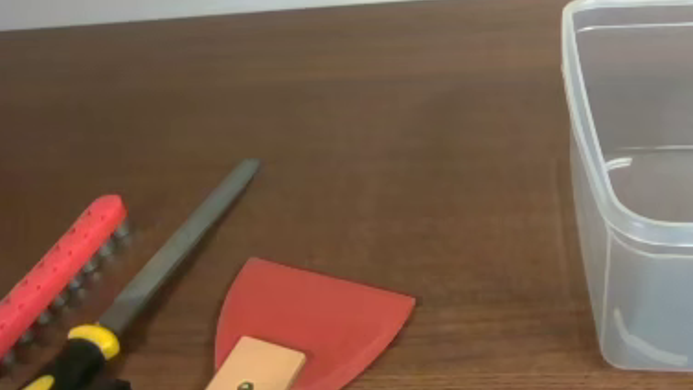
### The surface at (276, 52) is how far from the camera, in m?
0.547 metres.

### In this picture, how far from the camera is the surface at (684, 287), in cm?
20.1 centimetres.

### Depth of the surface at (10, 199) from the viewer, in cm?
43.6 centimetres.

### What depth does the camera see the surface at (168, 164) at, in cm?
43.6 centimetres.

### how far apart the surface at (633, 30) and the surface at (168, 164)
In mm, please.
315 millimetres.

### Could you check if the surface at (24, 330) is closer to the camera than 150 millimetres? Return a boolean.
False

